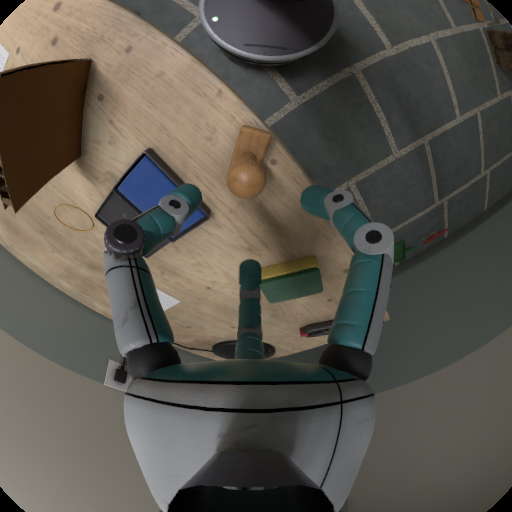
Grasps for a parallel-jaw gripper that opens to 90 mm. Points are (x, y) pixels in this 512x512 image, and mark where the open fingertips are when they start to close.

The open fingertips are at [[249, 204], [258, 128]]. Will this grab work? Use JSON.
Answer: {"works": true}

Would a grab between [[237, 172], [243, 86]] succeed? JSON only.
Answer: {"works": false, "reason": "finger_hits_object"}

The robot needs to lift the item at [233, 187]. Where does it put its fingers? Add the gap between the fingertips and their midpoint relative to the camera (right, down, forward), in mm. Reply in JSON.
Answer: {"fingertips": [[216, 168], [277, 171]], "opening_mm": 51, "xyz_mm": [-8, -72, 163]}

